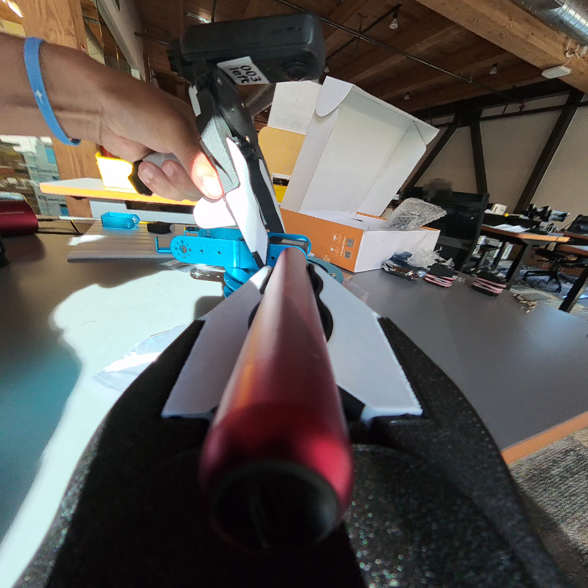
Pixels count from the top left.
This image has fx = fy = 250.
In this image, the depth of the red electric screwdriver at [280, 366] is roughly six centimetres.
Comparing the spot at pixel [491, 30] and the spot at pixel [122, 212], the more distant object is the spot at pixel [491, 30].
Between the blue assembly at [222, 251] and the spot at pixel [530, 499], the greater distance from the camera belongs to the spot at pixel [530, 499].
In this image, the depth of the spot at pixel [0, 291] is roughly twenty-eight centimetres.
